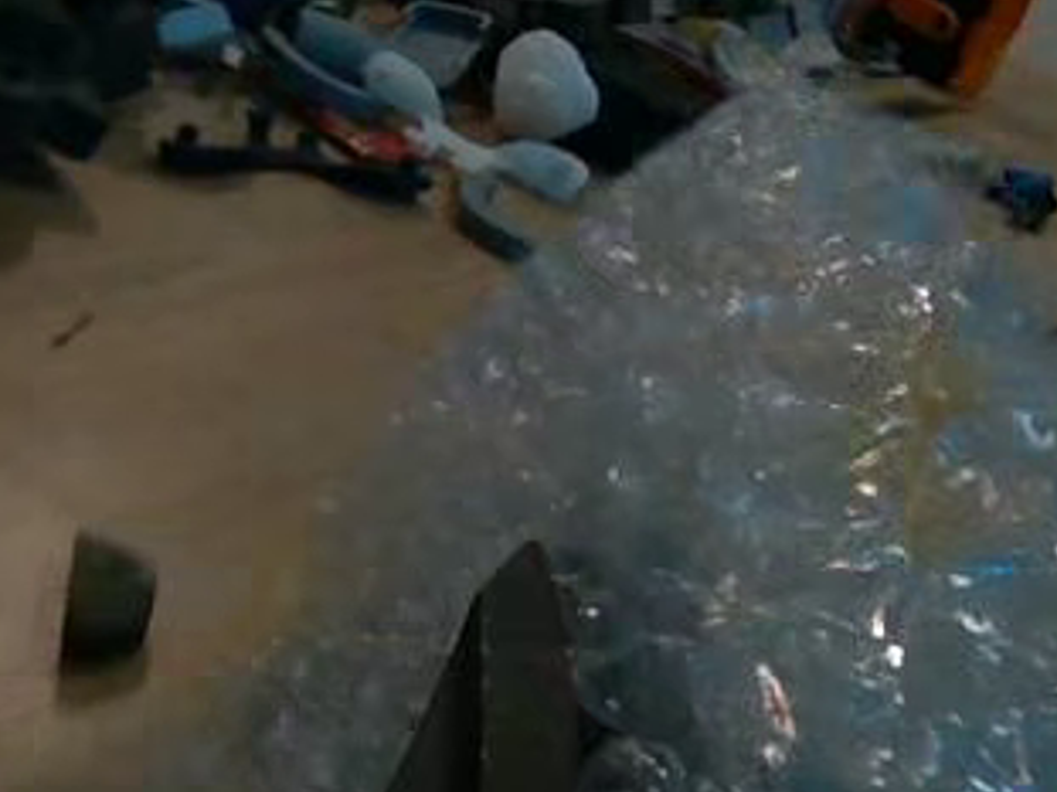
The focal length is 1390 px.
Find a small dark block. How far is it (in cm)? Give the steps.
Position in the image: (100, 596)
Opposite edges: (103, 665), (116, 546)
Span in pixels = √((116 - 103)² + (665 - 546)²) = 120 px
Physical span ≈ 2.5 cm
Depth = focal length · physical span / span in pixels = 1390 · 2.5 / 120 = 29.0 cm
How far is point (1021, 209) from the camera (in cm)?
74.5
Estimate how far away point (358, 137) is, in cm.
54.7
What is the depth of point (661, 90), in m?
0.61
